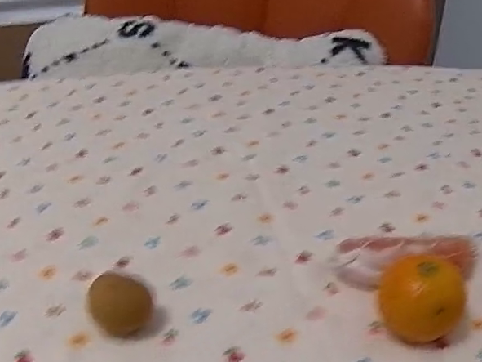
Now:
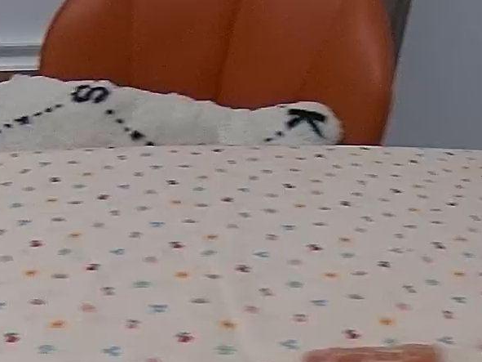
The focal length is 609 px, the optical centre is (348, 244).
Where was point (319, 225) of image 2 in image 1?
[357, 133]
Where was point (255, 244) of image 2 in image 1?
[294, 150]
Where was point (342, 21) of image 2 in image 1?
out of view
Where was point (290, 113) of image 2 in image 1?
[334, 41]
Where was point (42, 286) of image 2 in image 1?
[86, 189]
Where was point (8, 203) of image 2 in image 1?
[55, 121]
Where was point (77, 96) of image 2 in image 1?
[123, 32]
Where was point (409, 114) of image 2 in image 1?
[457, 53]
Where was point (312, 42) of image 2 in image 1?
out of view
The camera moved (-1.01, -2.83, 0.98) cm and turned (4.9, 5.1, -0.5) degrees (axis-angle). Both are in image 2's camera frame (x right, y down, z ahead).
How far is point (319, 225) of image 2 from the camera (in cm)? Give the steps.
Match in image 1: (357, 133)
Lens distortion: small
With the camera's turn undone = (357, 133) rotated by (-4.9, -5.1, 0.5) degrees = (304, 186)
Shift in y = 186 - 225 = -39 px
Pixels from centre = 186 - 244 = -58 px
Depth = (focal length · move down - pixels from centre · move ahead) / shift = (609 · (-2.83) - (-58) · 0.98) / (-39) = (-1723.47 - (-56.84)) / (-39) = -1666.63 / (-39) = 42.7 cm
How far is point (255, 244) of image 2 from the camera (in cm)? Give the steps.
Match in image 1: (294, 150)
Lens distortion: small
With the camera's turn undone = (294, 150) rotated by (-4.9, -5.1, 0.5) degrees = (240, 201)
Shift in y = 201 - 244 = -43 px
Pixels from centre = 201 - 244 = -43 px
Depth = (focal length · move down - pixels from centre · move ahead) / shift = (609 · (-2.83) - (-43) · 0.98) / (-43) = (-1723.47 - (-42.14)) / (-43) = -1681.33 / (-43) = 39.1 cm
